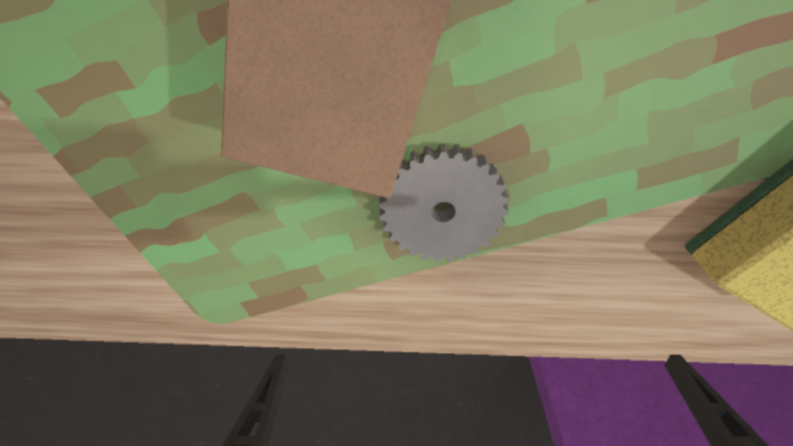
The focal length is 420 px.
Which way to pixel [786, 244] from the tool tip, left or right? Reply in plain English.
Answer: In the photo, pixel [786, 244] is found to the right of the gripper.
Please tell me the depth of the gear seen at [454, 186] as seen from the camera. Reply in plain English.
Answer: The gear seen at [454, 186] sits 18.1 centimeters from the camera.
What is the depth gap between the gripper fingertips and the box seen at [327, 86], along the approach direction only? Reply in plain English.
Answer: Along the tool axis, the box seen at [327, 86] sits beyond the tool tip by 6.0 centimeters.
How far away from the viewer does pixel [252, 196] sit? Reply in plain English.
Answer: In this image, the depth of pixel [252, 196] is roughly 19.7 centimeters.
